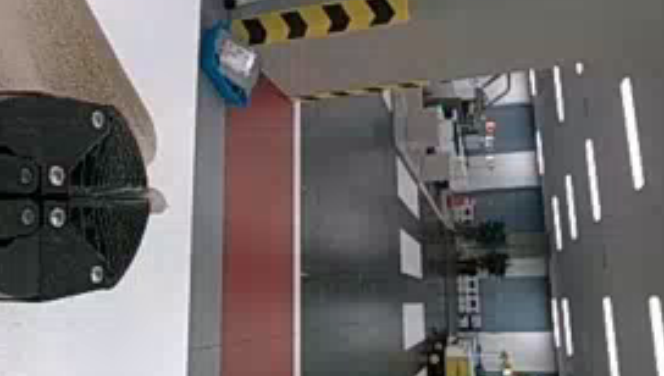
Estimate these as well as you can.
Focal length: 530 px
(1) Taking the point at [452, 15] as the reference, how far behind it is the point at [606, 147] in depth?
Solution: ~16.7 ft
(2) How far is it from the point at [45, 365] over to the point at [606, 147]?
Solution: ~26.4 ft
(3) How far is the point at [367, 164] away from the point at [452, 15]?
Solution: ~9.6 ft
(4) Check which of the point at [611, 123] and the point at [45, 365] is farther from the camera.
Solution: The point at [611, 123]
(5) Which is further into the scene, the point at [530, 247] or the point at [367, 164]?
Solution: The point at [530, 247]
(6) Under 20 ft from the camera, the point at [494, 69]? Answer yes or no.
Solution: Yes
